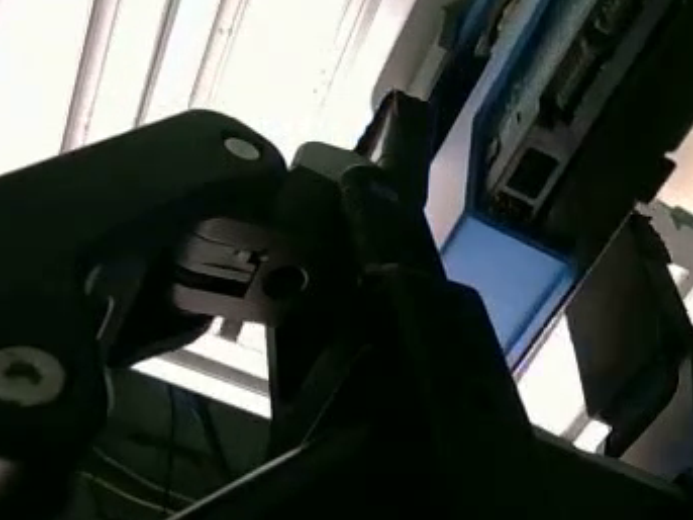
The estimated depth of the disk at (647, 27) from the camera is 11 centimeters.
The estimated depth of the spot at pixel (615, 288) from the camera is 13 centimeters.
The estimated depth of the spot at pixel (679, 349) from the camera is 11 centimeters.
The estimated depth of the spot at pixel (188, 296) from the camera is 10 centimeters.
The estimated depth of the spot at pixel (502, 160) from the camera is 13 centimeters.
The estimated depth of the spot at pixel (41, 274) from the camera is 8 centimeters.
